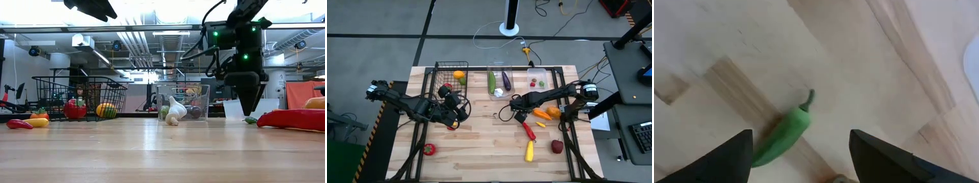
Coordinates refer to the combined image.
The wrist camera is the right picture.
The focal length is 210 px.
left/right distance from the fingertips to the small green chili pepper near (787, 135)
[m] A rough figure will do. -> Left by 0.01 metres.
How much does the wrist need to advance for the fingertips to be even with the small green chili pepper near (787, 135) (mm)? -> About 12 millimetres.
